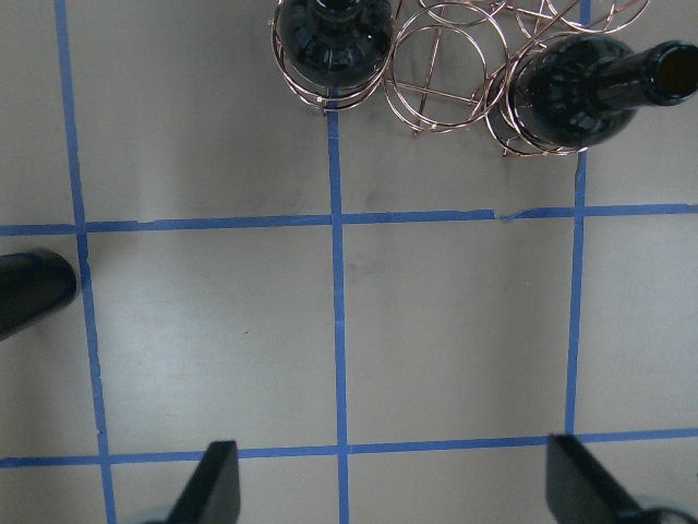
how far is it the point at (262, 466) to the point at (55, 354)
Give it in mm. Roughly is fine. 236 millimeters
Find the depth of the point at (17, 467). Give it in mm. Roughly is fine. 514 millimeters
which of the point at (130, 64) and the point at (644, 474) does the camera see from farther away The point at (644, 474)
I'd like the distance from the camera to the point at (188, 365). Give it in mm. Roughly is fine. 503 millimeters
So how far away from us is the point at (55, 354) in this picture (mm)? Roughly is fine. 497 millimeters
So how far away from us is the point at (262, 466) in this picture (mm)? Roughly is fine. 522 millimeters
